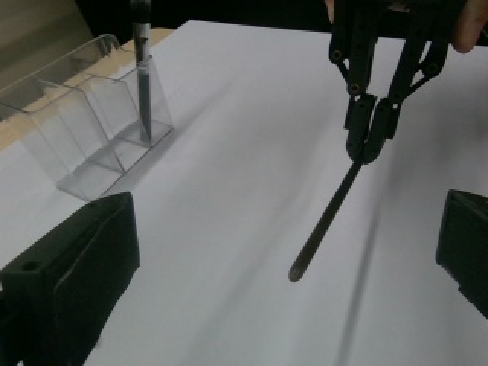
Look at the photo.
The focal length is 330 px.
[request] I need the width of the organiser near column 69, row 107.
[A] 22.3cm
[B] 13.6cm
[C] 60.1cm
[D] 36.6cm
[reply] B
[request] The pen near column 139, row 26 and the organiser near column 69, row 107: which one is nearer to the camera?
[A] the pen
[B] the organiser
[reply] B
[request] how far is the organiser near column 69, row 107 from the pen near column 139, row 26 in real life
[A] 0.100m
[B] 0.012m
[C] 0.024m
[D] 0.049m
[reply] A
